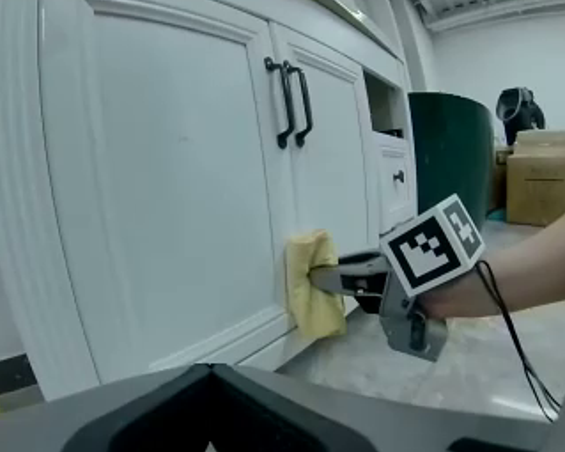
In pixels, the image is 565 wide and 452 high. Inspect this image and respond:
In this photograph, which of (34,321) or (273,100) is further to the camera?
(273,100)

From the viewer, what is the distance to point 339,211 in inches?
18.72

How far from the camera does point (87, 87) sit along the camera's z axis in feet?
0.544

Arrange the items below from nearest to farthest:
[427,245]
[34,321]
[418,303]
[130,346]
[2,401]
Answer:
[34,321], [130,346], [427,245], [418,303], [2,401]

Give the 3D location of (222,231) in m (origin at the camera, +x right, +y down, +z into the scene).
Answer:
(-0.064, 0.006, 0.284)

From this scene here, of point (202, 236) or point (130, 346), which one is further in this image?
point (202, 236)

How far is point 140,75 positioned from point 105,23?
60mm

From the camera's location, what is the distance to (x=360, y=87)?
0.551m

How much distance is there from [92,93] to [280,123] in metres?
0.236

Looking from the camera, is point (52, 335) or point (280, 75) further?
point (280, 75)

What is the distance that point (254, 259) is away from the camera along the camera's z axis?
12.71 inches

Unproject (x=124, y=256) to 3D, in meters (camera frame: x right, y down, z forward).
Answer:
(-0.133, 0.026, 0.200)

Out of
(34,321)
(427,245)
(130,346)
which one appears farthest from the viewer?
(427,245)

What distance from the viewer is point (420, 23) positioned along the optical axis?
352.3cm

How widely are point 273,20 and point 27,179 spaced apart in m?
0.383

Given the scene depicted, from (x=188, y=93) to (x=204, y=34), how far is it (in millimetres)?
83

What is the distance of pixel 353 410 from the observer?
0.073 meters

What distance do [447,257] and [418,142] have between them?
991 millimetres

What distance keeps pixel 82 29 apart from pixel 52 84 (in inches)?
2.42

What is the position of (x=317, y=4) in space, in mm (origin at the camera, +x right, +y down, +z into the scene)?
(89, -410, 434)

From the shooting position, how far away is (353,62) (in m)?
0.527

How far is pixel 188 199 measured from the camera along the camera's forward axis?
0.249 metres

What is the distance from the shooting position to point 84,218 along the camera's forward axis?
171 mm
